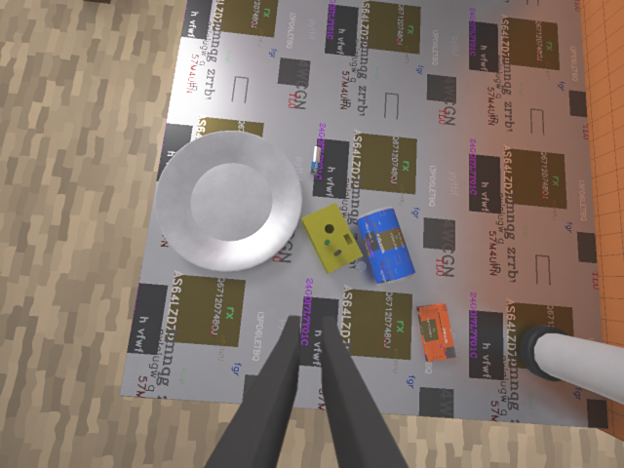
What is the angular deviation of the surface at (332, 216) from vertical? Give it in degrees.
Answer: 90 deg
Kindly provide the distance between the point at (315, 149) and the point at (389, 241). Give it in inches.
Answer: 9 inches
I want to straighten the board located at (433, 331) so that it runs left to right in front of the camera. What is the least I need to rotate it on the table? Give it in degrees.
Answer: 83 deg
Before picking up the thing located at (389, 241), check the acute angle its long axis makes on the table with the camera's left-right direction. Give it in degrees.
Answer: 73 deg
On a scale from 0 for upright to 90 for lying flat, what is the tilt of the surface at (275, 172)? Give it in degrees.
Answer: 69 deg
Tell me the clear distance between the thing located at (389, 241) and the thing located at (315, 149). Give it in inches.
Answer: 4 inches
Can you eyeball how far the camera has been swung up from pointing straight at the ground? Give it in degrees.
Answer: 9 deg
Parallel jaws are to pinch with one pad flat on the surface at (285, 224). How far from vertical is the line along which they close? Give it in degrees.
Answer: 23 deg
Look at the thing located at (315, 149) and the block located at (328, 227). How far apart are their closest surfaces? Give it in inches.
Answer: 3 inches
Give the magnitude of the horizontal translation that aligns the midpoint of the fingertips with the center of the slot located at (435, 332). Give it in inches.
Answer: 10 inches
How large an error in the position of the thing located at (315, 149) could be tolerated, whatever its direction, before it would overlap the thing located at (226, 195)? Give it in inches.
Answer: 1 inch
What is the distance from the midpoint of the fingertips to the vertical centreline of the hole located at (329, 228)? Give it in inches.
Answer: 5 inches
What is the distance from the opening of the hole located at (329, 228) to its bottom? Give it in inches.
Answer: 1 inch
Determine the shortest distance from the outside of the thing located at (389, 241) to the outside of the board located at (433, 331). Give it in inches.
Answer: 2 inches
